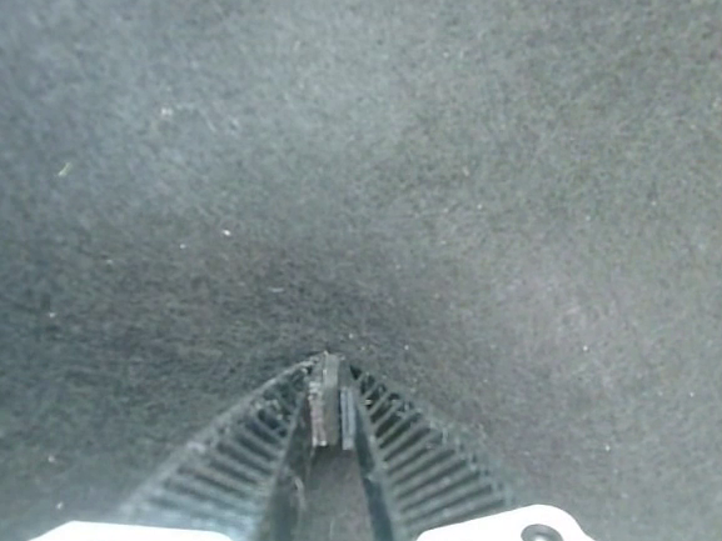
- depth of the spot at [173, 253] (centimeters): 13.0
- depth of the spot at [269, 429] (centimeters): 11.1
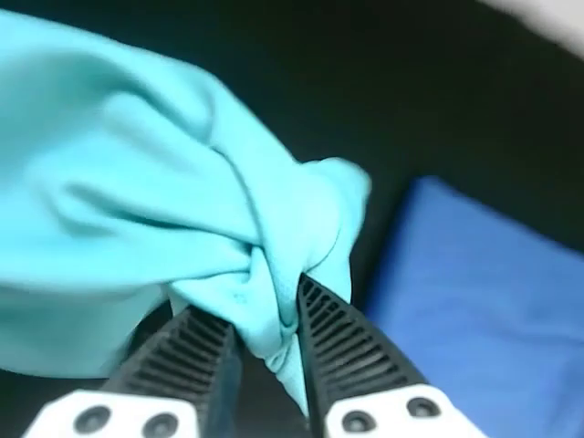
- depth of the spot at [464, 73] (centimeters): 33.9
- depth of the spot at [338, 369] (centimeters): 9.0
